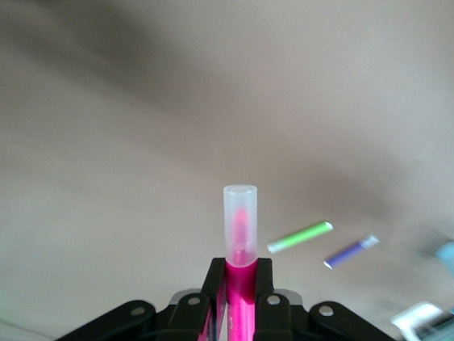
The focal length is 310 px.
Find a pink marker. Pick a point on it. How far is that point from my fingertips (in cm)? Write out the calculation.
Where the fingertips would meet: pixel (240, 276), depth ≈ 16.4 cm
Pink marker: pixel (239, 196), depth ≈ 14.4 cm
Ahead = object depth − fingertip depth = 14.4 − 16.4 = -2.0 cm
Right of the fingertips ≈ 0.0 cm
Down from the fingertips ≈ -4.4 cm
Straight-line distance = √(ahead² + right² + down²) = √((-2.0)² + 0.0² + (-4.4)²) = 4.8 cm
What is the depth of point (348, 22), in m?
0.36
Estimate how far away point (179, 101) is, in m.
0.38
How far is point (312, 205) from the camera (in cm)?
61.0
